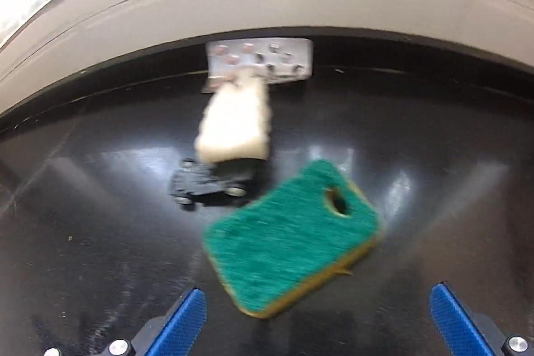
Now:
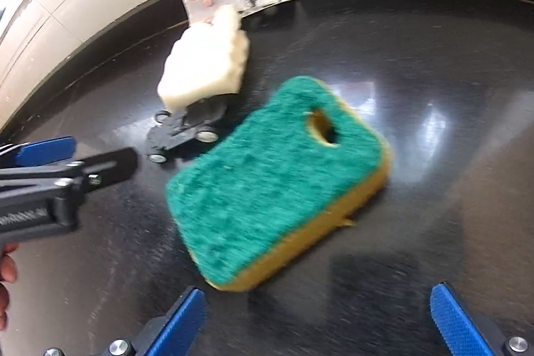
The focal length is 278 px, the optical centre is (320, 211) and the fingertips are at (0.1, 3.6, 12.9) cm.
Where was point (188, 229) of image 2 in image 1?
[226, 267]
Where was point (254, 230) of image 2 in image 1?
[283, 272]
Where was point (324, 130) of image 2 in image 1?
[337, 202]
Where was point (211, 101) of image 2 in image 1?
[240, 161]
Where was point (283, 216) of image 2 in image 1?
[306, 263]
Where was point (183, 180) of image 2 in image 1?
[221, 227]
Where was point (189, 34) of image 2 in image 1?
[222, 95]
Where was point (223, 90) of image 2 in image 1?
[253, 155]
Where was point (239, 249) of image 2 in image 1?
[271, 286]
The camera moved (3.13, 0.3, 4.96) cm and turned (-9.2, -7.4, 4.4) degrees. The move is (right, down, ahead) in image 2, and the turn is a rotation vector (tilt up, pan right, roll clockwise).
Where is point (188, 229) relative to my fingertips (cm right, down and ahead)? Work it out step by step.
Same point in image 1: (226, 267)
Lens distortion: large, but it has little effect on this depth
Without the rotation = (226, 267) rotated by (9.2, 7.4, -4.4) degrees = (269, 226)
Disparity in x = 269 - 188 = 81 px
Pixels from centre = 269 - 320 = -51 px
Depth = (focal length * move right - pixels from centre * move ahead) / disparity = (278 * 3.13 - (-51) * 4.96) / 81 = (870.14 - (-252.96)) / 81 = 1123.1 / 81 = 13.9 cm
Right of the camera ~ -7.2 cm
Down from the camera ~ 1.0 cm
From the fingertips = (right, down, depth) - fingertips = (-7.2, 1.0, 13.9) - (0.1, 3.6, 12.9) = (-7.3, -2.6, 1.0) cm
Would the fingertips close on that exact spot? no
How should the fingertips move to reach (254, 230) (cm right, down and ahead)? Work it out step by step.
Same point in image 1: (283, 272)
Lens distortion: small
Without the rotation = (283, 272) rotated by (9.2, 7.4, -4.4) degrees = (323, 227)
Disparity in x = 323 - 254 = 69 px
Pixels from centre = 323 - 320 = 3 px
Depth = (focal length * move right - pixels from centre * move ahead) / disparity = (278 * 3.13 - 3 * 4.96) / 69 = (870.14 - 14.88) / 69 = 855.26 / 69 = 12.4 cm
Right of the camera = (x - centre x) * depth / focal length = (254 - 320) * 12.4 / 278 = -2.9 cm
Down from the camera = (y - centre y) * depth / focal length = (230 - 211) * 12.4 / 278 = 0.8 cm
From the fingertips = (right, down, depth) - fingertips = (-2.9, 0.8, 12.4) - (0.1, 3.6, 12.9) = (-3.0, -2.8, -0.5) cm
Would the fingertips close on that exact spot? no
